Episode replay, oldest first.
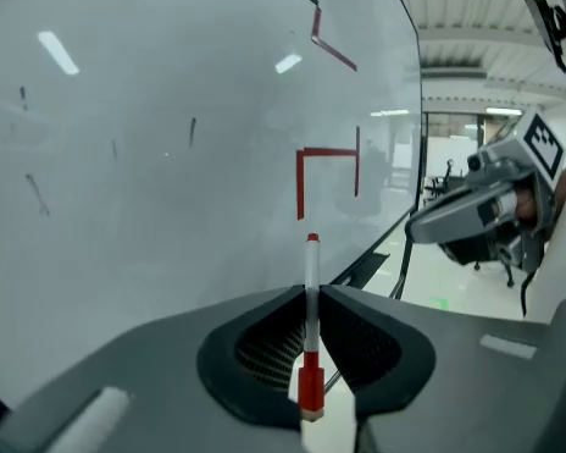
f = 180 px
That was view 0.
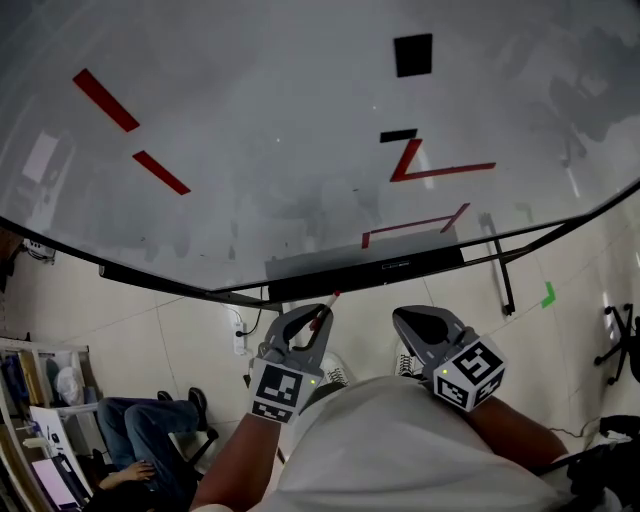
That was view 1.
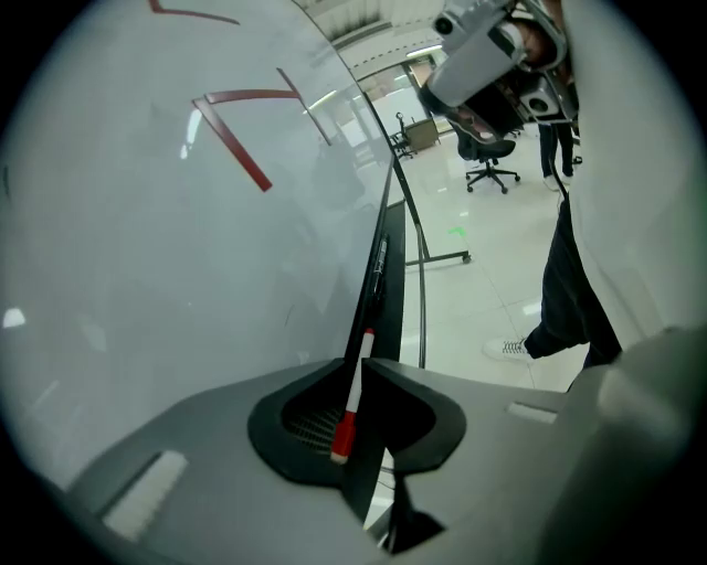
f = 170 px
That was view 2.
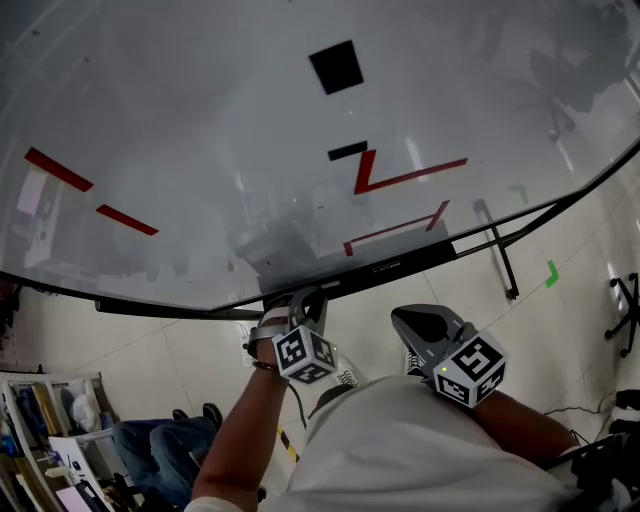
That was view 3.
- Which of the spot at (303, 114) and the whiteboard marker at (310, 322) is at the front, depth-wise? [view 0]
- The whiteboard marker at (310, 322).
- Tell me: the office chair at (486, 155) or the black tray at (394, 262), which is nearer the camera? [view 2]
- The black tray.
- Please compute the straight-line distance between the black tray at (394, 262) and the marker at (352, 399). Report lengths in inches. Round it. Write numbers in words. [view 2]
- Six inches.
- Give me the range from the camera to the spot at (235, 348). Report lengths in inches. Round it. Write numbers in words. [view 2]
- Three inches.
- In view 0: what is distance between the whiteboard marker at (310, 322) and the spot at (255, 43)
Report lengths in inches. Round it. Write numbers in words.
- Nine inches.
